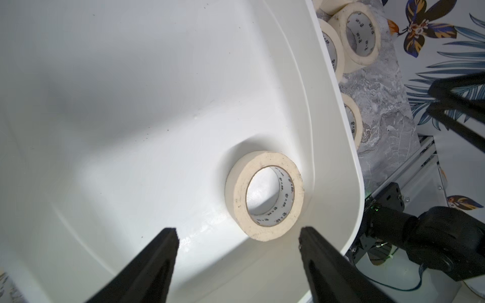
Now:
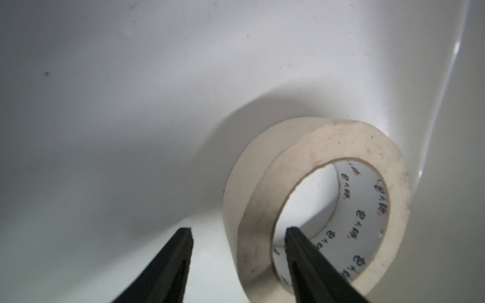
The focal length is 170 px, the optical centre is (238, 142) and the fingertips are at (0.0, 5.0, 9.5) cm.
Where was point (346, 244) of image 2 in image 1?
[280, 210]
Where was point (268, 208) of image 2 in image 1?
[244, 181]
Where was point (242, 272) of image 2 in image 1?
[234, 207]
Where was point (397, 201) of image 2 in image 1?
[297, 186]
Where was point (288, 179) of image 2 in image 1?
[252, 171]
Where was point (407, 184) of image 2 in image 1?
[300, 179]
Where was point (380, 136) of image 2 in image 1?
[286, 158]
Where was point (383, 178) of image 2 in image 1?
[289, 175]
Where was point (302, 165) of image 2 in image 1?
[257, 166]
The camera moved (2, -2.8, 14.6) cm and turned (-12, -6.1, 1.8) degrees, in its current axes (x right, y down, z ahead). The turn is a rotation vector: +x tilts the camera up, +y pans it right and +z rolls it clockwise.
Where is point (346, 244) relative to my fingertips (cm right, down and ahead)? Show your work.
Same point in image 1: (280, 210)
Lens distortion: small
Without the rotation = (280, 210) rotated by (12, 6.1, -1.8) degrees = (298, 171)
Parallax in y = 171 − 244 = -73 px
Pixels from centre = 171 − 142 = 29 px
Depth = (focal length × move down − pixels from centre × move ahead) / parallax = (170 × (-2.8) − 29 × 14.6) / (-73) = (-476 − 423.4) / (-73) = -899.4 / (-73) = 12.3 cm
Right of the camera ≈ 7.8 cm
Down from the camera ≈ 6.9 cm
Offset = (right, down, depth) − fingertips = (7.8, 6.9, 12.3) − (0.0, 5.0, 9.5) = (7.8, 1.9, 2.8) cm
Would the fingertips close on that exact spot? no
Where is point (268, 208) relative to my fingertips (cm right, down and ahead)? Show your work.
Same point in image 1: (244, 181)
Lens distortion: small
Without the rotation = (244, 181) rotated by (12, 6.1, -1.8) degrees = (263, 144)
Parallax in y = 144 − 208 = -64 px
Pixels from centre = 144 − 142 = 2 px
Depth = (focal length × move down − pixels from centre × move ahead) / parallax = (170 × (-2.8) − 2 × 14.6) / (-64) = (-476 − 29.2) / (-64) = -505.2 / (-64) = 7.9 cm
Right of the camera ≈ 1.4 cm
Down from the camera ≈ 2.9 cm
Offset = (right, down, depth) − fingertips = (1.4, 2.9, 7.9) − (0.0, 5.0, 9.5) = (1.4, -2.1, -1.6) cm
Would the fingertips close on that exact spot? no
